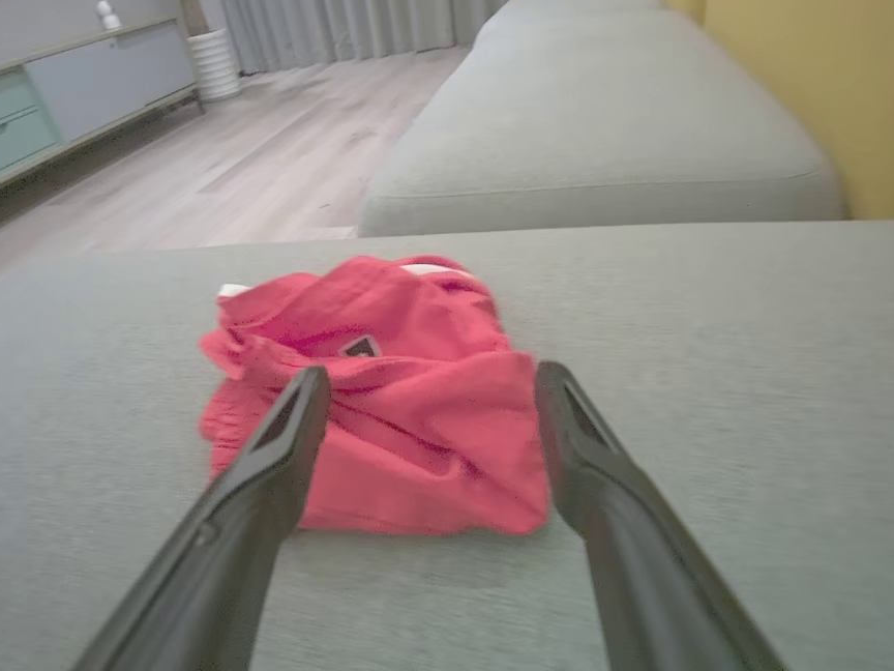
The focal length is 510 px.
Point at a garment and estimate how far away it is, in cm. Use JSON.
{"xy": [430, 457], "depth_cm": 21.0}
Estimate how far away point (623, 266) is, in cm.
34.5
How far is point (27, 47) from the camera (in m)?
2.23
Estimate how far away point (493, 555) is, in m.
0.20
